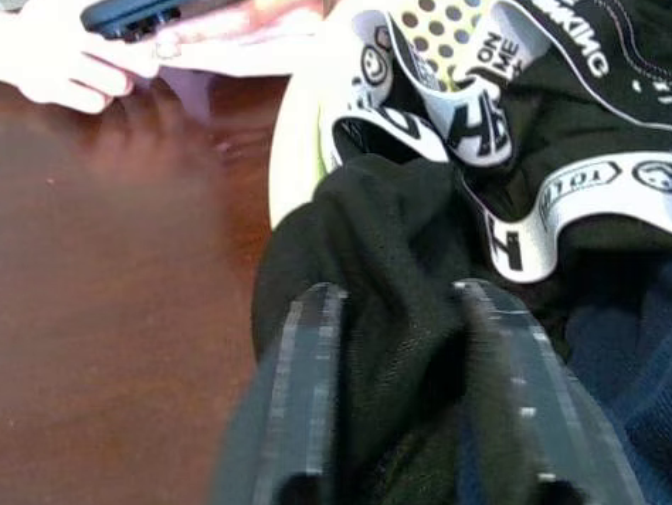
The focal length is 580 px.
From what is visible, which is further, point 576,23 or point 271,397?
point 576,23

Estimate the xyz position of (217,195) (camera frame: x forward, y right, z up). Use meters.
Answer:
(0.286, -0.057, 0.028)

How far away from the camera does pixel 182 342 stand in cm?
24.6

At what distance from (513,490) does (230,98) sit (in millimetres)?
291

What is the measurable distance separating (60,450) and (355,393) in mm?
185

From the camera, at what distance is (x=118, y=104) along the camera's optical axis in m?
0.343

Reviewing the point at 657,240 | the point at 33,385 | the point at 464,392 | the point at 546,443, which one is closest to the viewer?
the point at 546,443

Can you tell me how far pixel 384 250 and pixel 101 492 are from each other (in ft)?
0.567

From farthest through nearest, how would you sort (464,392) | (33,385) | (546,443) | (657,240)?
1. (33,385)
2. (657,240)
3. (464,392)
4. (546,443)

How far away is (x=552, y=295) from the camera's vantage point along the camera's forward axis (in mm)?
155

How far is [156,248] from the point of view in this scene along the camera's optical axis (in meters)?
0.277

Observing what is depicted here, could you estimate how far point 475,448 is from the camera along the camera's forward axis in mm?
81

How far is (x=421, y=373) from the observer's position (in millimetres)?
87

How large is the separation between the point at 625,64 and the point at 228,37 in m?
0.199

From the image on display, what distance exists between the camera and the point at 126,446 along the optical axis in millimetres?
225

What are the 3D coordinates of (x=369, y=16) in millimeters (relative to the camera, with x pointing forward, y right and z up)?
(172, 10, 71)

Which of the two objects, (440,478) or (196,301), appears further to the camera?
(196,301)

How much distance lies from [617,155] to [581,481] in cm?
11.8

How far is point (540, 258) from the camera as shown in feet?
0.501

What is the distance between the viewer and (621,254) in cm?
14.3

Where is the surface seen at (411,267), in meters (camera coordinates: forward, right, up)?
(0.097, 0.013, -0.002)

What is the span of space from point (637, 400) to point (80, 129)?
32.9 cm

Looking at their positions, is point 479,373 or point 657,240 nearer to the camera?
point 479,373
